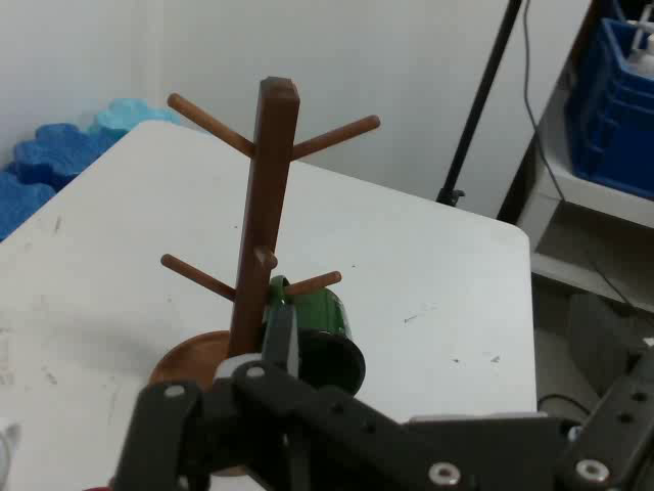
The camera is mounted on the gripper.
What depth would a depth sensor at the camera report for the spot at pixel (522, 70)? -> 1.107 m or so.
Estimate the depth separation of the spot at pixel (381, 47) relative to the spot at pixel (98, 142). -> Around 0.236 m deeper.
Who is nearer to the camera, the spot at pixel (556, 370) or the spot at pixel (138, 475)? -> It looks like the spot at pixel (138, 475) is nearer.
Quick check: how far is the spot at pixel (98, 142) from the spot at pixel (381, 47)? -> Just about 0.523 m.
